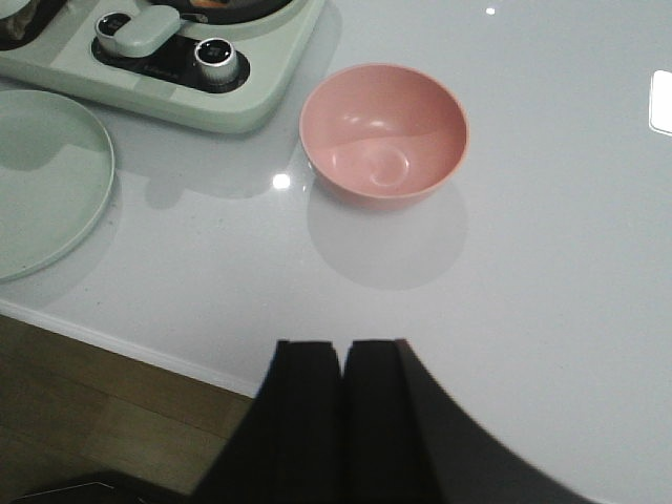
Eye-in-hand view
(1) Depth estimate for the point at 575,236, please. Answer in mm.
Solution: 434
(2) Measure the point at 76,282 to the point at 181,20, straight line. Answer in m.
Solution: 0.234
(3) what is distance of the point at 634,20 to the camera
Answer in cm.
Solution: 55.4
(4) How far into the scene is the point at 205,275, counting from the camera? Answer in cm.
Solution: 40.9
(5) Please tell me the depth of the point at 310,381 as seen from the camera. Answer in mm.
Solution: 95
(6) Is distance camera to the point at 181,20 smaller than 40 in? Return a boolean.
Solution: True
